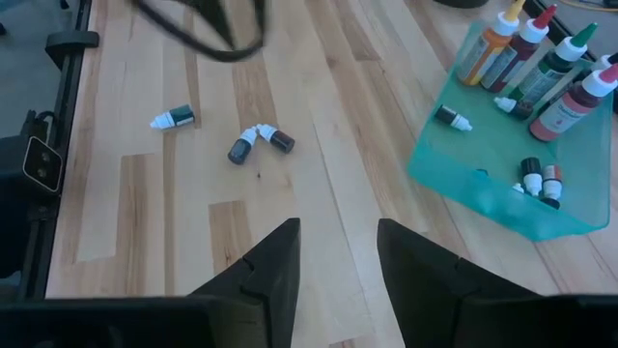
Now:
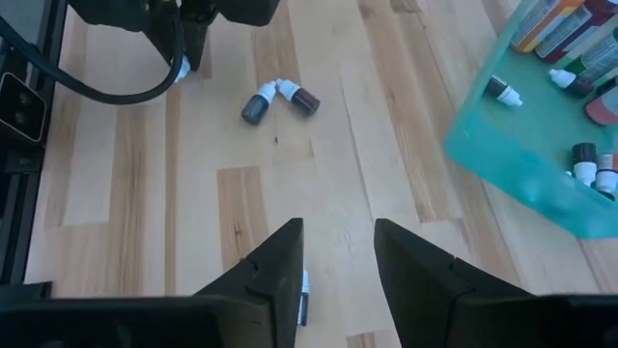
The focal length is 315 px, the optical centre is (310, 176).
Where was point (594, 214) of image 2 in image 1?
[536, 217]
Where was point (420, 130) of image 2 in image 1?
[385, 157]
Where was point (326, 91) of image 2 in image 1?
[301, 131]
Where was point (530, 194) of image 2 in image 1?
[485, 207]
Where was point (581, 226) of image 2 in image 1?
[533, 231]
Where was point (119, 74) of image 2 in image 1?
[122, 131]
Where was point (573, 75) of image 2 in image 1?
[514, 101]
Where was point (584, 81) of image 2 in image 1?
[524, 105]
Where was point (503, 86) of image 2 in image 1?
[453, 115]
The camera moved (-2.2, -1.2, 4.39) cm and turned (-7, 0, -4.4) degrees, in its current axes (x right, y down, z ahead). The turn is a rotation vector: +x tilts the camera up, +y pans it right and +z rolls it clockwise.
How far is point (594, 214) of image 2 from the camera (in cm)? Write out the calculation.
In image 1: (536, 217)
Lens distortion: small
Corrected for the turn = (536, 217) rotated by (7, 0, 4.4) degrees = (531, 195)
Parallax in x = 531 - 594 = -63 px
Pixels from centre = 531 - 310 = 221 px
Depth = (focal length · move right - pixels from centre · move ahead) / parallax = (315 · (-2.2) - 221 · 4.39) / (-63) = (-693 - 970.19) / (-63) = -1663.19 / (-63) = 26.4 cm
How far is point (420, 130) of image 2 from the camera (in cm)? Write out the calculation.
In image 1: (385, 157)
Lens distortion: small
Corrected for the turn = (385, 157) rotated by (7, 0, 4.4) degrees = (389, 124)
Parallax in x = 389 - 420 = -31 px
Pixels from centre = 389 - 310 = 79 px
Depth = (focal length · move right - pixels from centre · move ahead) / parallax = (315 · (-2.2) - 79 · 4.39) / (-31) = (-693 - 346.81) / (-31) = -1039.81 / (-31) = 33.5 cm
